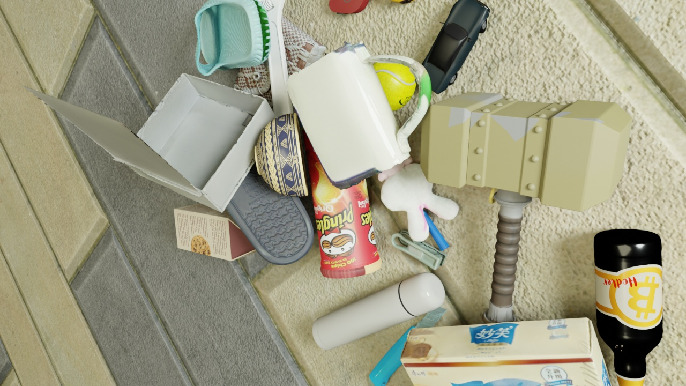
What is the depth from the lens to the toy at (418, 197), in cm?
63.3
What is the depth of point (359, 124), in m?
0.522
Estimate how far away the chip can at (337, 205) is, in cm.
68.3
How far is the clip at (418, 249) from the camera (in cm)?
65.8
